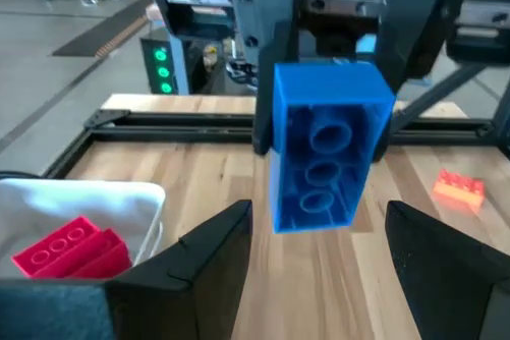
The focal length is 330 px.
- how far sideways is the orange block at <460, 187> from the tool tip
A rough figure will do.
- Right: 9 inches.
- Estimate the distance between the fingertips and the white bin at <19, 208>. A rough figure will do.
- ~16 inches.
- How far ahead of the fingertips, along the gripper's axis, is the orange block at <460, 187>? A rough figure will do.
- ~13 inches.
